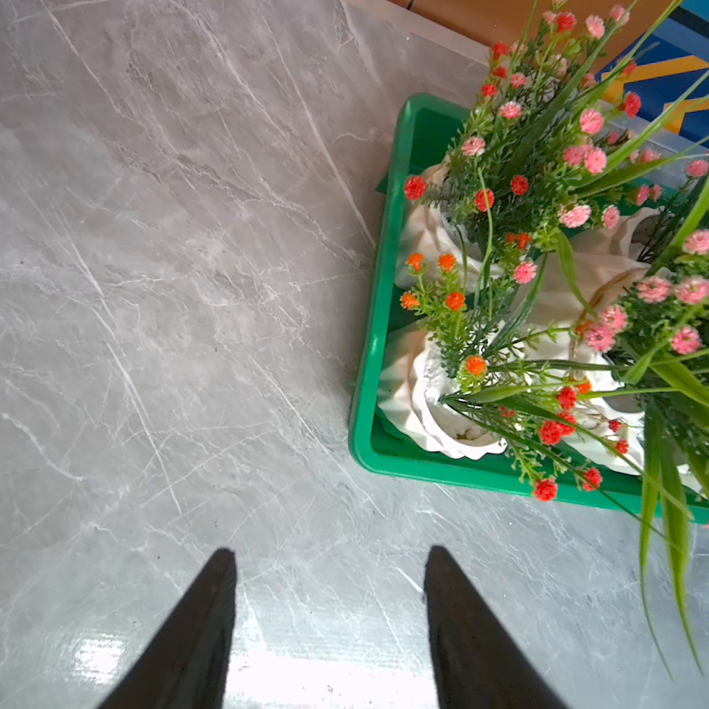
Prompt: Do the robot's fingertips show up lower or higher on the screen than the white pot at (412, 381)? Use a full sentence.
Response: The robot's fingertips are lower in the photo.

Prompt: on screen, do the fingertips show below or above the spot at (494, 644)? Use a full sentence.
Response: The fingertips appear above the spot at (494, 644) in the image.

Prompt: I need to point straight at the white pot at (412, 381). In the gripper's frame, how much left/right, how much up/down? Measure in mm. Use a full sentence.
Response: It's 47 mm to the right and 45 mm down in the gripper's frame.

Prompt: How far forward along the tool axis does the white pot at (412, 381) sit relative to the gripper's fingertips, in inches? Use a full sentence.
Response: The approach depth from the fingertips to the white pot at (412, 381) is about 5.8 in.

